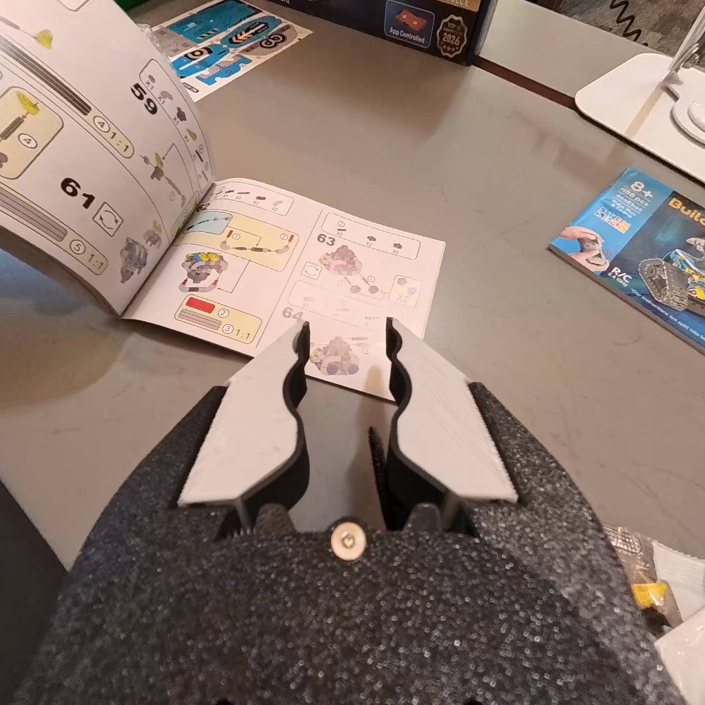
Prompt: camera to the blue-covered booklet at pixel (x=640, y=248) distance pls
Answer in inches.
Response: 8.5 in

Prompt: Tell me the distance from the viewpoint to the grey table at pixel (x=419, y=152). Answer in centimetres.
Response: 25.3 cm

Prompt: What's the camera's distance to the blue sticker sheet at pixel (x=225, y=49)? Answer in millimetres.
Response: 304 mm

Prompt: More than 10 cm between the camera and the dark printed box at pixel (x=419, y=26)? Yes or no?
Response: yes

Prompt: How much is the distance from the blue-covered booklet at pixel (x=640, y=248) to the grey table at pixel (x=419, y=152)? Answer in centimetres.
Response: 18.3 cm

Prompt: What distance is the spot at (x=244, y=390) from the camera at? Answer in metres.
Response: 0.091 m

